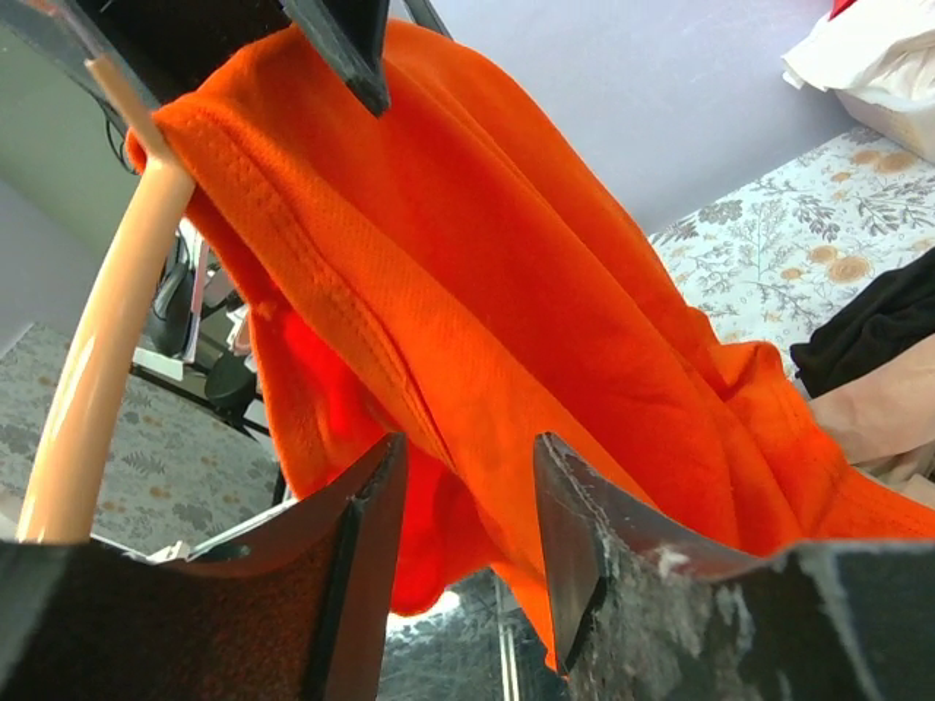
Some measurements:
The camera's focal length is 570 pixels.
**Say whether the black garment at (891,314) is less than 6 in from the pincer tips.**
No.

